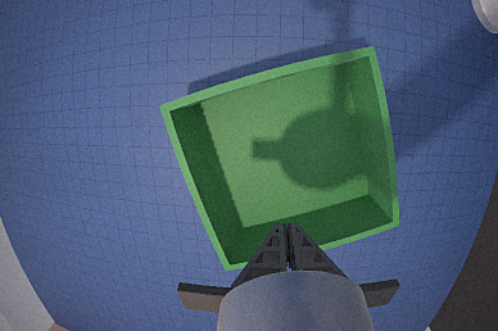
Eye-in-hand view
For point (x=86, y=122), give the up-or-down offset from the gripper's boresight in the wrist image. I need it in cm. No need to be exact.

You need 4 cm up.

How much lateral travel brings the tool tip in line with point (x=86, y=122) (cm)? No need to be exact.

It's 25 cm left.

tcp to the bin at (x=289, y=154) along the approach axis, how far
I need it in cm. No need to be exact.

Something like 13 cm.

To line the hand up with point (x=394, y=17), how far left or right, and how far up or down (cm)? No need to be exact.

14 cm right and 16 cm up, then it's aligned.

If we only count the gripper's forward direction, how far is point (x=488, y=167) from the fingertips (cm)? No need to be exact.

Looks like 12 cm.

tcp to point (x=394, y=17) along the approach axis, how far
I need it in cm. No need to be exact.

16 cm forward.

